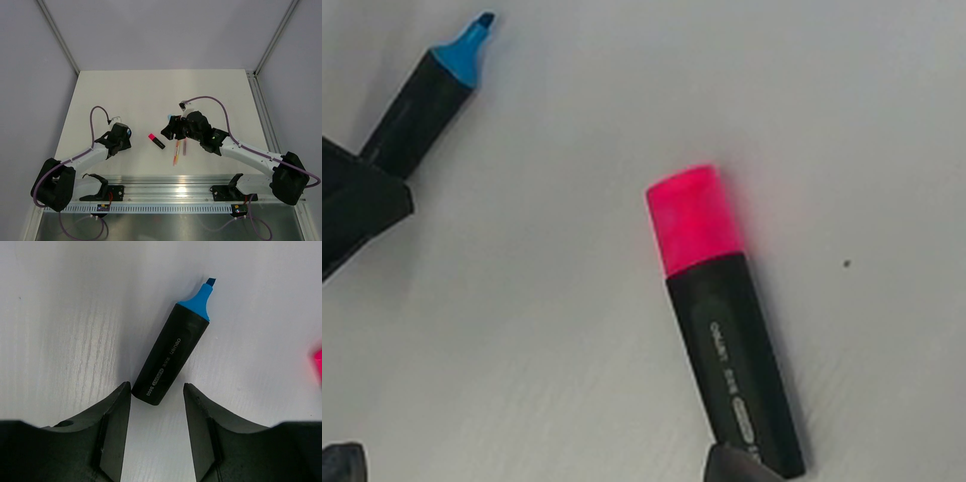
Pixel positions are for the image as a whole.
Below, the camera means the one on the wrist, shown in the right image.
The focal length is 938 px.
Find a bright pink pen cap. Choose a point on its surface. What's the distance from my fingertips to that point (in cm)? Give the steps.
Where the fingertips would meet: pixel (532, 468), depth ≈ 14.9 cm
Bright pink pen cap: pixel (690, 220), depth ≈ 30.2 cm
Forward = object depth - fingertip depth = 30.2 - 14.9 = 15.3 cm
Right of the fingertips ≈ 4.9 cm
Down from the fingertips ≈ -6.0 cm
Total distance = √(forward² + right² + down²) = √(15.3² + 4.9² + (-6.0)²) = 17.1 cm
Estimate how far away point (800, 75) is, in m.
0.30
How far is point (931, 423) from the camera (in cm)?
27.0
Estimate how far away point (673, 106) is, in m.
0.33
